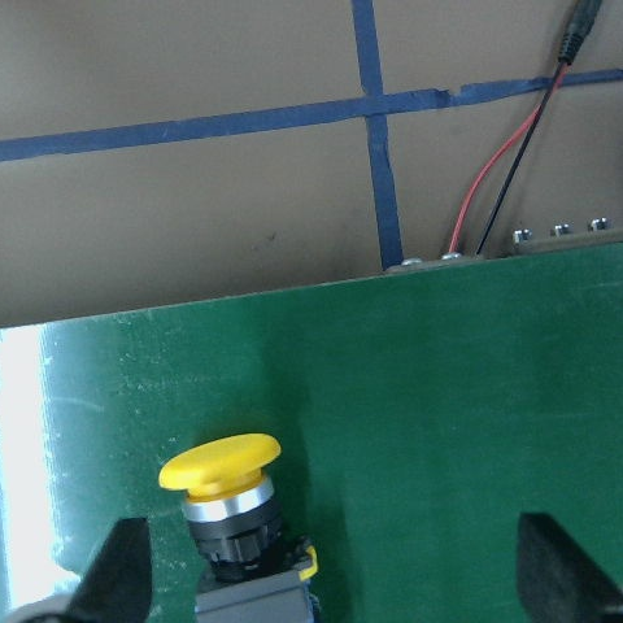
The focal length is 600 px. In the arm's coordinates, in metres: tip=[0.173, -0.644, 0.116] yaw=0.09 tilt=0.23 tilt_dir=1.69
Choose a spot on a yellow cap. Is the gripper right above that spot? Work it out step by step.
Yellow cap: pixel (214, 470)
Where the gripper would land: (321, 494)
Error right in the image ≈ -0.035 m
Error up in the image ≈ 0.011 m
Image right, in the arm's axes = (cos(yaw), sin(yaw)) = (cos(0.09), sin(0.09)) = (0.996, 0.090)
Image up, in the arm's axes = (-sin(yaw), cos(yaw)) = (-0.090, 0.996)
Move = error right · image right + error up · image up = -0.035 · (0.996, 0.090) + 0.011 · (-0.090, 0.996) = (-0.036, 0.008) m
Goal = tip + move = (0.173, -0.644) + (-0.036, 0.008) = (0.137, -0.636) m
Distance to move = √((-0.036)² + 0.008²) = 0.037 m
Lined up (within 0.02 m)? 0.037 ≥ 0.02, so no
